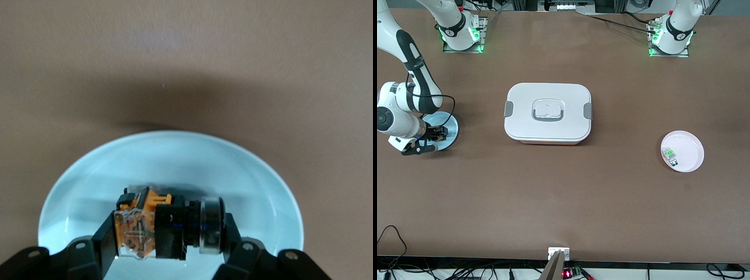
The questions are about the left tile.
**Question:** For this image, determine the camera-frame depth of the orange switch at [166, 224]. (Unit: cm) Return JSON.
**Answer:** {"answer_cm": 13.1}

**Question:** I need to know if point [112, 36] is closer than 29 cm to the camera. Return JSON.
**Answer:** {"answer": true}

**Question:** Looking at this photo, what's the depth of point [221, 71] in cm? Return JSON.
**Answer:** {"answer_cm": 13.6}

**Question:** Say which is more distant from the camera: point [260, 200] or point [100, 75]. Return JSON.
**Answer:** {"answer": "point [260, 200]"}

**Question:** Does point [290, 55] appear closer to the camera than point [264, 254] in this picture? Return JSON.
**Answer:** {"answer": false}

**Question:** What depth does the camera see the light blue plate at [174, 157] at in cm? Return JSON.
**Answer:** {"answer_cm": 14.8}

